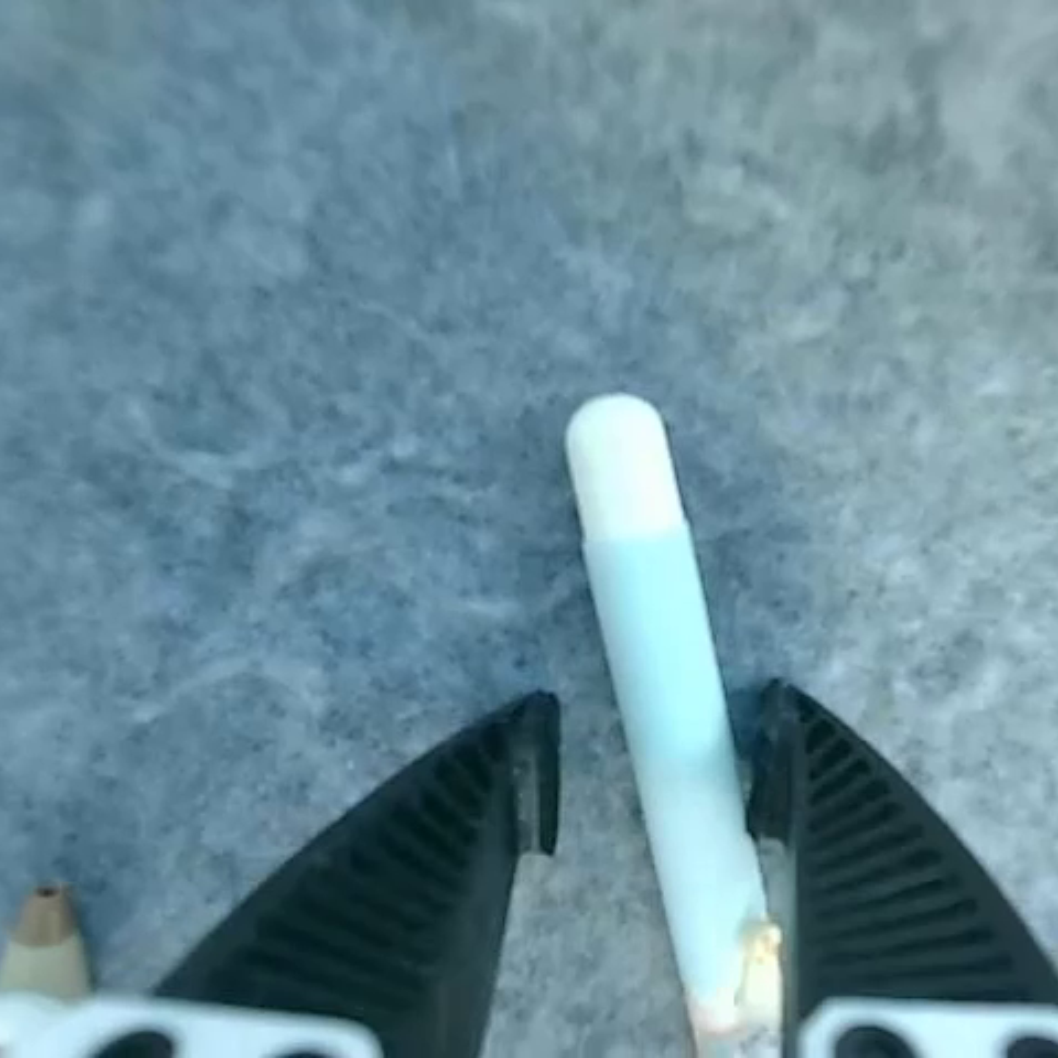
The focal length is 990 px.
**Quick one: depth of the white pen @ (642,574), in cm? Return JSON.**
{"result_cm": 11.5}

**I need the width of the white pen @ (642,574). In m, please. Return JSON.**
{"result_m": 0.013}

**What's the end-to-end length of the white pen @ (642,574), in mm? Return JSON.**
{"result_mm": 75}

